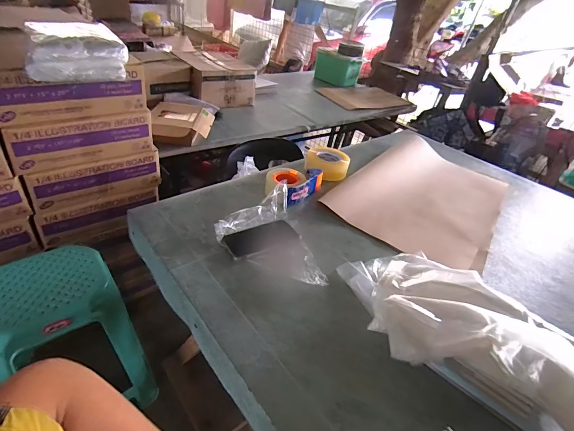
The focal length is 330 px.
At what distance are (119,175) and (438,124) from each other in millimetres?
1942

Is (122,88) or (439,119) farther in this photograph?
(439,119)

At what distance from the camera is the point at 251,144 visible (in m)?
1.395

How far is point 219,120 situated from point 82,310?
45.53 inches

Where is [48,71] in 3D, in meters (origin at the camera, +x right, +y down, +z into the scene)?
(-0.633, -0.382, 0.811)

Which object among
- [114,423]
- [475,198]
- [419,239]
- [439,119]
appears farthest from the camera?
[439,119]

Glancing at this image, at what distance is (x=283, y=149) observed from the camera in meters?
1.539

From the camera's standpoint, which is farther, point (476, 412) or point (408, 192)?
point (408, 192)

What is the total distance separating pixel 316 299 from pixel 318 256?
0.117m

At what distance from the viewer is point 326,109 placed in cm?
224.7

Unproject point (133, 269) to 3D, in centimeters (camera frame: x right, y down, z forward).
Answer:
(-67.6, 23.6, 138.1)

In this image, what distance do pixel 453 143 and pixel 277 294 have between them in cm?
195.9

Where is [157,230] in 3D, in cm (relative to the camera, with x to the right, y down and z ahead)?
(-30.5, 3.5, 74.2)

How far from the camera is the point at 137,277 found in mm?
1414

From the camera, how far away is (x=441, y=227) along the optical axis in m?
0.884

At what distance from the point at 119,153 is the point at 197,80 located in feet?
2.828

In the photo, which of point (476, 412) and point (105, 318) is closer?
point (476, 412)

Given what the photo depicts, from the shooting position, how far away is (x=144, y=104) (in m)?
1.059

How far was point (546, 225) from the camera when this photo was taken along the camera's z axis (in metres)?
1.016

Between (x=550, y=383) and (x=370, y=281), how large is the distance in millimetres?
294

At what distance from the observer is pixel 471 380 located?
1.752 ft

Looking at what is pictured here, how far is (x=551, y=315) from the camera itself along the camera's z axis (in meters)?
0.710

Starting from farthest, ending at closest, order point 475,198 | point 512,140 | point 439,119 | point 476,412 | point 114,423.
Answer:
point 439,119 > point 512,140 > point 475,198 > point 476,412 > point 114,423
